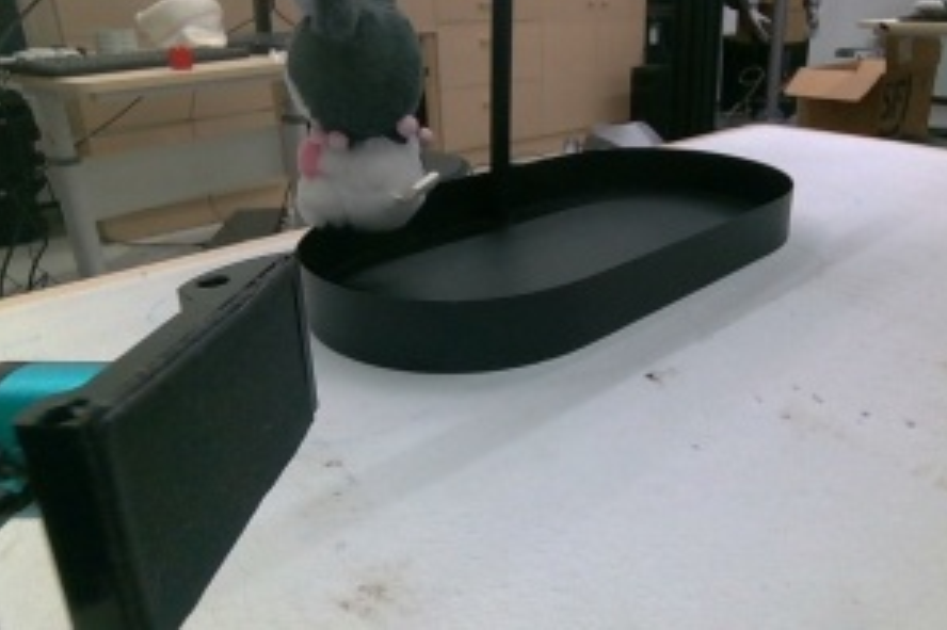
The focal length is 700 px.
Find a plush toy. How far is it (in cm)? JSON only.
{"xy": [353, 59], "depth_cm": 28.8}
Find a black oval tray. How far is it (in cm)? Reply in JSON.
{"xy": [542, 254], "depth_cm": 37.9}
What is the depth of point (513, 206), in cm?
43.2
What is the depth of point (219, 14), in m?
1.678
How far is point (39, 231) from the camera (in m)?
2.238
